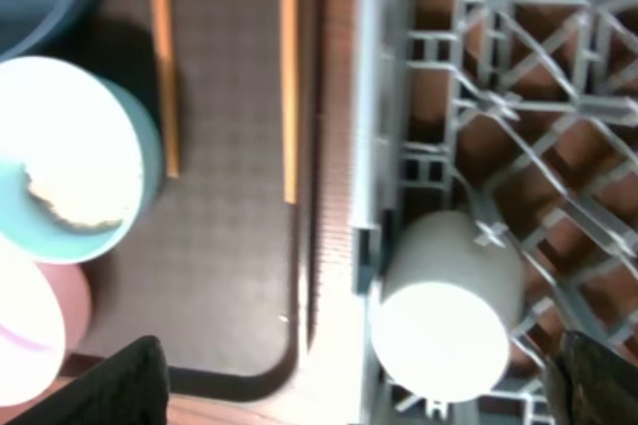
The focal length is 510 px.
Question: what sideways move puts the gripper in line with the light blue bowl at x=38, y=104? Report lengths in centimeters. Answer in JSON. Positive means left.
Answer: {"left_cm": 19.1}

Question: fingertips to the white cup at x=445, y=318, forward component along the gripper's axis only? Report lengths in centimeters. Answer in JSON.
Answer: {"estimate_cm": 10.7}

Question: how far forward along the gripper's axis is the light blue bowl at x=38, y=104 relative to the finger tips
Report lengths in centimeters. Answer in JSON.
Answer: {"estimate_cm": 22.9}

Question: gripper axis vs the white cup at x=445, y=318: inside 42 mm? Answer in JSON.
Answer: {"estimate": false}

